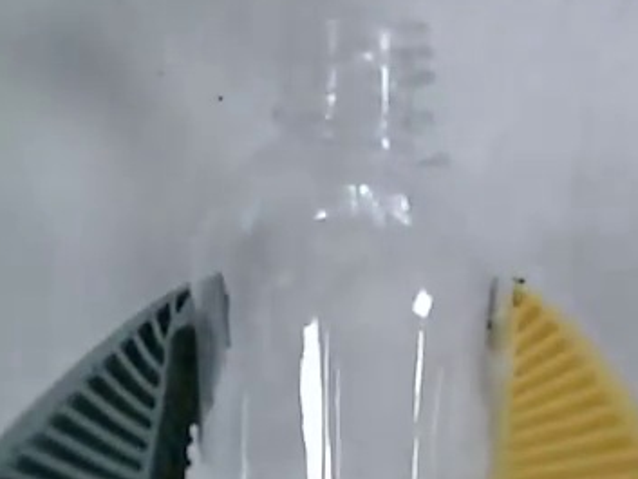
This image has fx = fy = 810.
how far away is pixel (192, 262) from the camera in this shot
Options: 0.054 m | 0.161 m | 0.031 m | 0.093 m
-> 0.161 m
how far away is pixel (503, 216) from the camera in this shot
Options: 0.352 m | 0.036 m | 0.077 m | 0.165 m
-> 0.165 m
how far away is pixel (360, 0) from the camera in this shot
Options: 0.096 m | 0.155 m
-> 0.155 m
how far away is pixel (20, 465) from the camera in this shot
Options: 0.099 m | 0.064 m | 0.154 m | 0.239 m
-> 0.099 m
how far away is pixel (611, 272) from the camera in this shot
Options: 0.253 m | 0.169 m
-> 0.169 m
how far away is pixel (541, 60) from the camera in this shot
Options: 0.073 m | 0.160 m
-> 0.160 m
